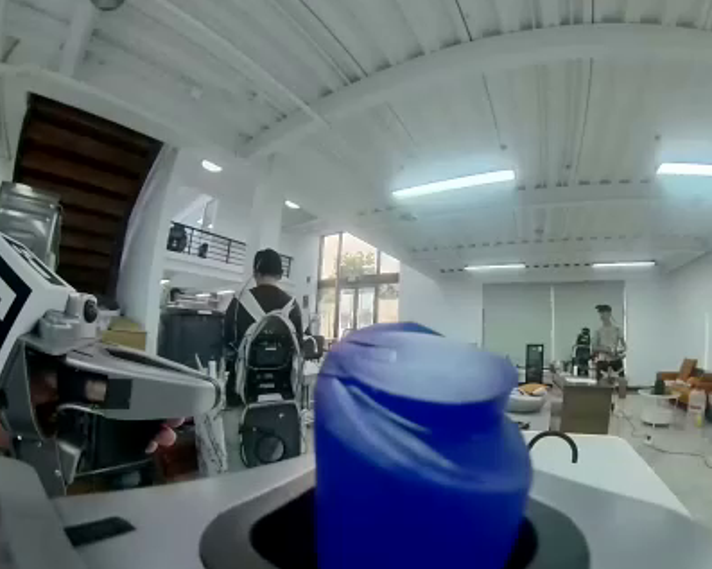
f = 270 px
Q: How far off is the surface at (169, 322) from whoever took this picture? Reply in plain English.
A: Estimated at 2.23 m.
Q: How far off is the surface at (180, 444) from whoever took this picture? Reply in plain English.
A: Estimated at 1.81 m.
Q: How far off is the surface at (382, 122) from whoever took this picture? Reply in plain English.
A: Estimated at 2.19 m.
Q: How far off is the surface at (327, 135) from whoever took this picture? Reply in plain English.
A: Estimated at 2.42 m.
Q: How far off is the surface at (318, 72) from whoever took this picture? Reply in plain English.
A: Estimated at 1.74 m.
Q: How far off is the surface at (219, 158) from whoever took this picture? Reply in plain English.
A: Estimated at 2.41 m.
